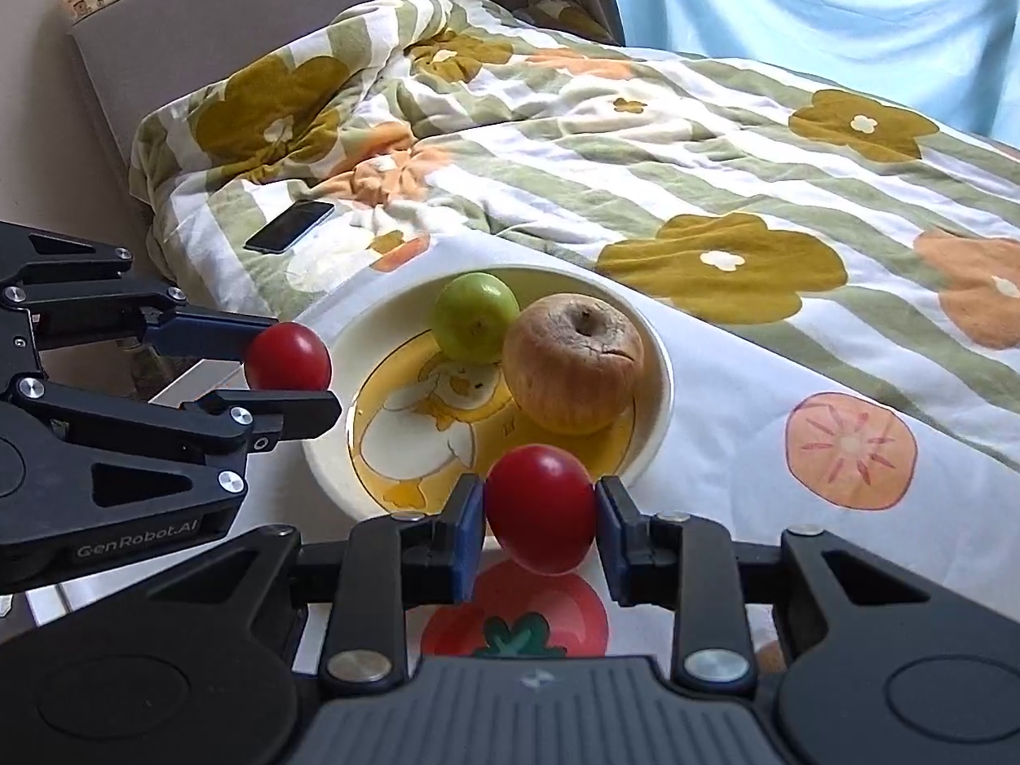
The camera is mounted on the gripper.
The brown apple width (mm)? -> 67
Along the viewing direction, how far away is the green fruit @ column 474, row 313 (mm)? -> 339
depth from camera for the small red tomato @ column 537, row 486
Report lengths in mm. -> 133
